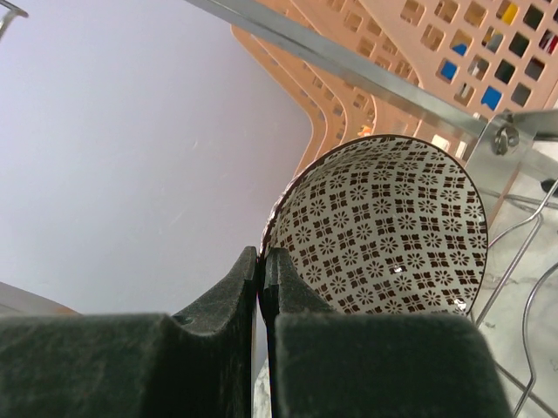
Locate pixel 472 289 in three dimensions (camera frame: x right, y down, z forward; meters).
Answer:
(0.101, 0.042, 0.179)

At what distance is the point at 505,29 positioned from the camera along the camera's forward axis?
0.785 ft

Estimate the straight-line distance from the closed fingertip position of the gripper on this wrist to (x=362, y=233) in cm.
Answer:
6.6

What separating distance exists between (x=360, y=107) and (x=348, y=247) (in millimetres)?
253

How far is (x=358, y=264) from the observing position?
0.189 metres

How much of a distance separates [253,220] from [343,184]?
41.9 cm

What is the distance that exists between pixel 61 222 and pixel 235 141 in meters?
0.308

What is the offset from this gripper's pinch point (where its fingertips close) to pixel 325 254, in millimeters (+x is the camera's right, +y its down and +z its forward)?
(31, 5, 35)

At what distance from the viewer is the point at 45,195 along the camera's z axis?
0.534 meters

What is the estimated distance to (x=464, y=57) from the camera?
0.238 metres

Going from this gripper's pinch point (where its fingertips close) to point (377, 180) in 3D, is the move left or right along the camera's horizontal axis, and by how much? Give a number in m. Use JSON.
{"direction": "right", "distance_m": 0.058}

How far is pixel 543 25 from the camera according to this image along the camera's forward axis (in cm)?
24.5

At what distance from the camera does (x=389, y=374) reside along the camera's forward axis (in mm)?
31

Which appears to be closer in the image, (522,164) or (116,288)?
(522,164)

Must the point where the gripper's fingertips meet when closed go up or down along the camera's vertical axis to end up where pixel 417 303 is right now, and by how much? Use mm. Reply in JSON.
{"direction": "down", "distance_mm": 32}

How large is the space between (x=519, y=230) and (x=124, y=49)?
55.5cm

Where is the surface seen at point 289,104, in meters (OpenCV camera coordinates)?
(0.015, -0.176, 0.566)

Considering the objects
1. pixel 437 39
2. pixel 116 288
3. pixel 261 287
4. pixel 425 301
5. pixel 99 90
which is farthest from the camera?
pixel 116 288

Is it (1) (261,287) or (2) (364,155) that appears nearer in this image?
(1) (261,287)

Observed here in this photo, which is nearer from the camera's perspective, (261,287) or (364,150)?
(261,287)

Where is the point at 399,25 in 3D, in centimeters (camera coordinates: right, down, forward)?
(8.0, -12.4, 22.8)

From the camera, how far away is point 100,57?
0.513m

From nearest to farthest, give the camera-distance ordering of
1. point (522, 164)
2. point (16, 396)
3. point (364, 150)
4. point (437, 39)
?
point (16, 396), point (364, 150), point (522, 164), point (437, 39)

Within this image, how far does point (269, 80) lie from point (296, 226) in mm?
440

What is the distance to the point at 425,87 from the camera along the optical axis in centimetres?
23.8

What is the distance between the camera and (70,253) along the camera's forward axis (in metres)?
0.555

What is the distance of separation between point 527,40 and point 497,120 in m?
0.107
